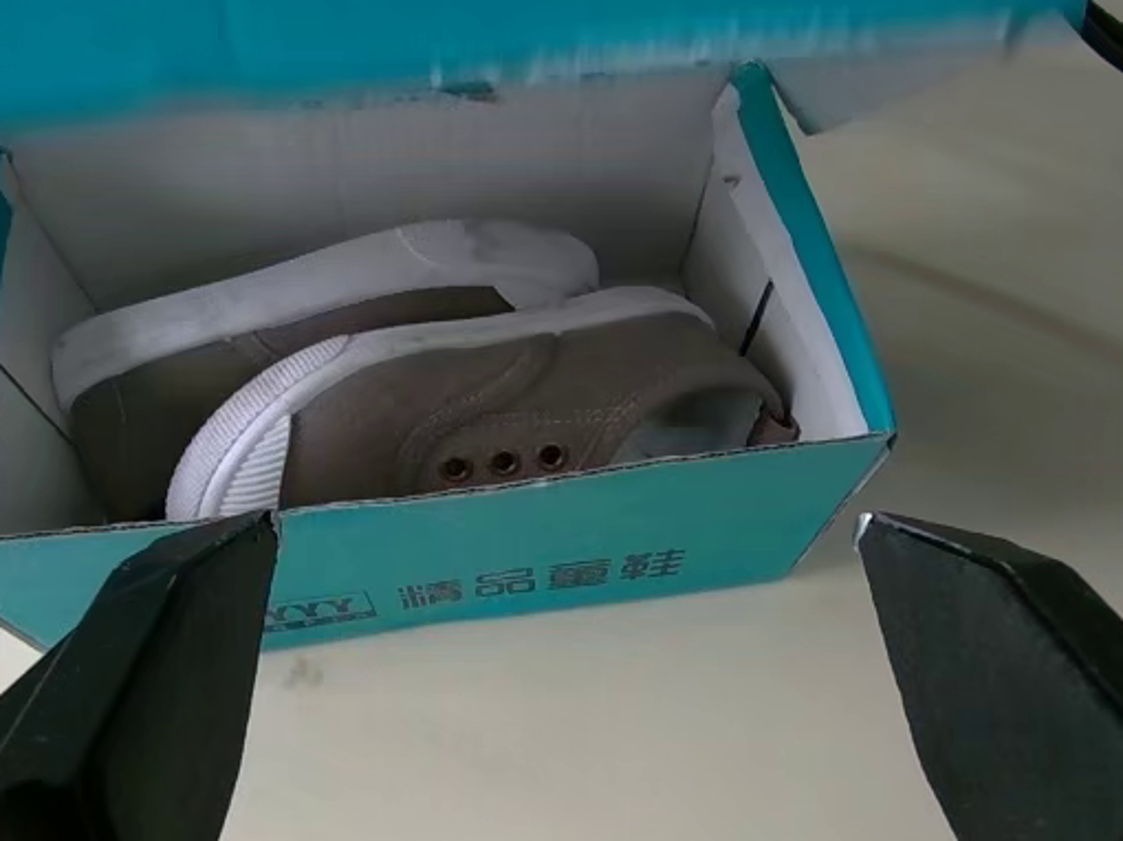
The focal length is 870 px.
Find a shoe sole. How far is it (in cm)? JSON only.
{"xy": [531, 265], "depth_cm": 25.3}
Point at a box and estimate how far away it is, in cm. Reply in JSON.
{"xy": [707, 216], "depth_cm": 27.0}
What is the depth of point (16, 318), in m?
0.230
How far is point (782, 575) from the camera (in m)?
0.240
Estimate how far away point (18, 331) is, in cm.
23.0
